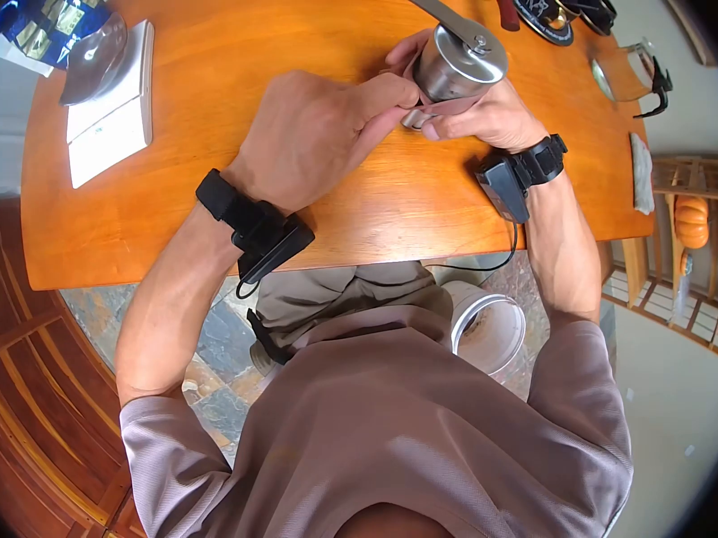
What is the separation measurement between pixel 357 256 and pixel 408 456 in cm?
17.8

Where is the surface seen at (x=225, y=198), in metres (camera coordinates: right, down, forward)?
(-0.081, -0.043, 0.150)

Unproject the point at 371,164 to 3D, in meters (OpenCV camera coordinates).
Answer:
(0.012, -0.095, 0.239)

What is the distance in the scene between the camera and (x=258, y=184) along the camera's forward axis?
15.6 centimetres

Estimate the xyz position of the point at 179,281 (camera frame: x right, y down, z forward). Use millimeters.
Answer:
(-126, 10, 165)

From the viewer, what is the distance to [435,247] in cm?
26.3

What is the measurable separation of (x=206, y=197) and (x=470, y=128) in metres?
0.19

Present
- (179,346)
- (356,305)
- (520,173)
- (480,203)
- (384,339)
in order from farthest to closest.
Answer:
(356,305) > (384,339) > (480,203) > (520,173) > (179,346)

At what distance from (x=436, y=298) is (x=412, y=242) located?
0.733 feet

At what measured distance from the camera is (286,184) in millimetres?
153

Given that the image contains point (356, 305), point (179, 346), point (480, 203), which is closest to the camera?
point (179, 346)

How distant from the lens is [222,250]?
6.52 inches

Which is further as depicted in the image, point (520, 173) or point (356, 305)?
point (356, 305)

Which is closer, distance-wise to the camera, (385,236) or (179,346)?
(179,346)

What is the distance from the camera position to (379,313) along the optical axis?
401 mm

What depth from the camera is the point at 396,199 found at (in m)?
0.25

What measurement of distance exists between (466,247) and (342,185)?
0.454 feet

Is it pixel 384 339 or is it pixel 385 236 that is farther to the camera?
pixel 384 339

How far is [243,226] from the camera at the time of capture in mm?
162

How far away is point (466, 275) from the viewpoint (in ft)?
3.60

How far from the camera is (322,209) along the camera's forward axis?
9.61 inches

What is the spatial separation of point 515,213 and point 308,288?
0.928ft

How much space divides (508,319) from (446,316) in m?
0.57
